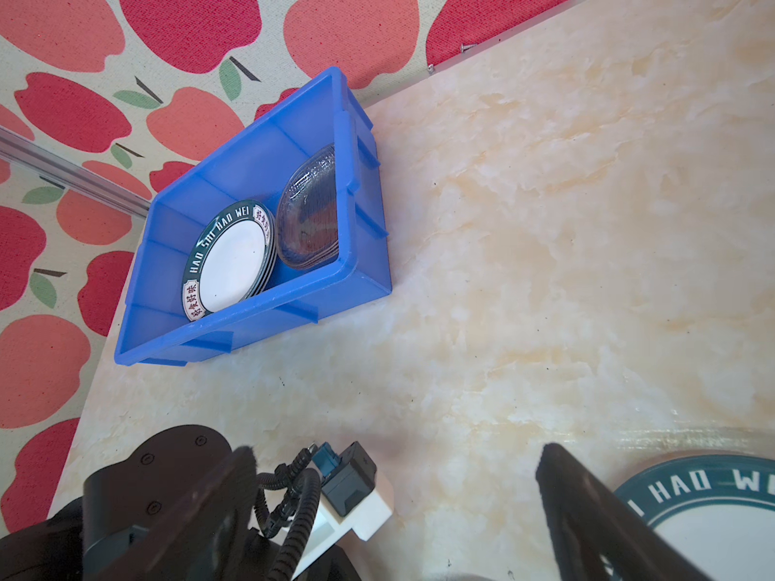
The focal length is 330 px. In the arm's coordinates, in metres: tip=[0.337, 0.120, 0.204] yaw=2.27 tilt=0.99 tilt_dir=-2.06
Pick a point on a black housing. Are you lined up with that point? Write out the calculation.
Black housing: at (148, 455)
Going straight down, the gripper lands at: (517, 444)
Offset right in the picture ≈ -0.172 m
Offset up in the picture ≈ -0.003 m
Picture right, in the arm's axes = (cos(yaw), sin(yaw)) = (cos(2.27), sin(2.27)) = (-0.644, 0.765)
Picture up, in the arm's axes = (-sin(yaw), cos(yaw)) = (-0.765, -0.644)
Move = offset right × picture right + offset up × picture up = -0.172 × (-0.644, 0.765) + (-0.003) × (-0.765, -0.644) = (0.113, -0.130) m
Goal = tip + move = (0.337, 0.120) + (0.113, -0.130) = (0.450, -0.010) m
Length of the move = √(0.113² + (-0.130)²) = 0.172 m
Lined up (within 0.02 m)? 0.172 ≥ 0.02, so no
